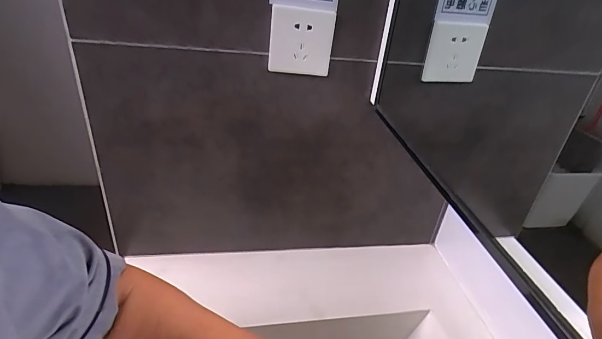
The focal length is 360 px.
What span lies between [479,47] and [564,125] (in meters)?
0.242

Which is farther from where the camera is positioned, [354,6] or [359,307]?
[359,307]

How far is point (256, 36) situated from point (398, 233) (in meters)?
0.450

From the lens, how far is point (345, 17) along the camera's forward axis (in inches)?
17.60

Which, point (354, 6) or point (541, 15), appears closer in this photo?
point (354, 6)

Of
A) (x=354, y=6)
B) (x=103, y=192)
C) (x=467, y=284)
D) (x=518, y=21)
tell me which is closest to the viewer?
(x=354, y=6)

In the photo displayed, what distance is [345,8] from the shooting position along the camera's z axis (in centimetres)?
43.6

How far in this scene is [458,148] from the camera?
0.603m

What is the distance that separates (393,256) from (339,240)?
4.29 inches

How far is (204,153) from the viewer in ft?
1.779

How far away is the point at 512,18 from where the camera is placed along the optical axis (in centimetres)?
49.1

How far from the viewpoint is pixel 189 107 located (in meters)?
0.493

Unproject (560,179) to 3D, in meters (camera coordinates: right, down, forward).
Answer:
(1.273, 0.047, 1.703)

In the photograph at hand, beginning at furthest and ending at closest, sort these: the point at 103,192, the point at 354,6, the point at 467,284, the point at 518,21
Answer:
the point at 467,284 > the point at 103,192 > the point at 518,21 > the point at 354,6

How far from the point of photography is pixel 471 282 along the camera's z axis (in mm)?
678

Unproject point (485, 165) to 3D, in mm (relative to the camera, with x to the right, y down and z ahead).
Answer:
(329, -7, 625)

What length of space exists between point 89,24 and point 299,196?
380 millimetres

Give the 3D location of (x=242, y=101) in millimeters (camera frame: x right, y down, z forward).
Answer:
(-81, -96, 505)

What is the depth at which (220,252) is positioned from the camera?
0.653m

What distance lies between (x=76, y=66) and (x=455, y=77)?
525 mm

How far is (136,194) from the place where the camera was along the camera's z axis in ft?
1.876

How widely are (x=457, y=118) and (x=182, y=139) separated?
16.81 inches

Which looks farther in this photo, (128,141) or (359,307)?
(359,307)
